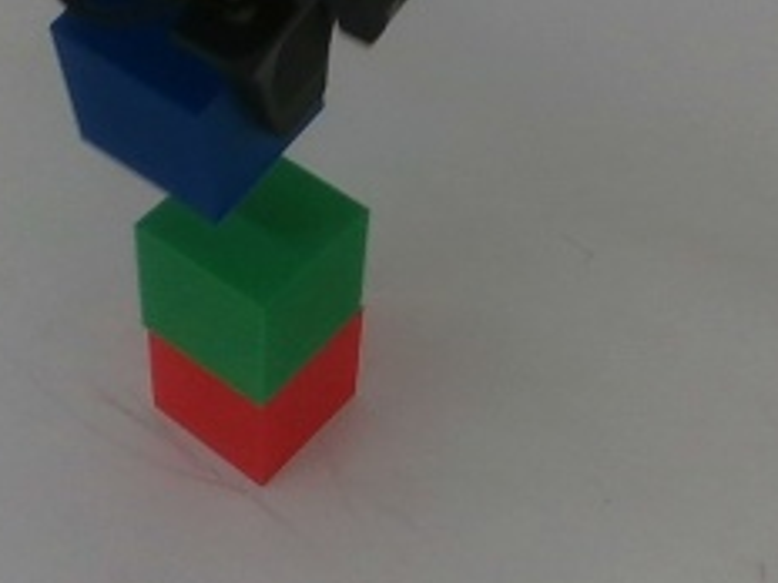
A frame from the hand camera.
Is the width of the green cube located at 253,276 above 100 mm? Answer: no
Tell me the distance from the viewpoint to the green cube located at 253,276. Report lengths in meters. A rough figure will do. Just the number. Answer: 0.44
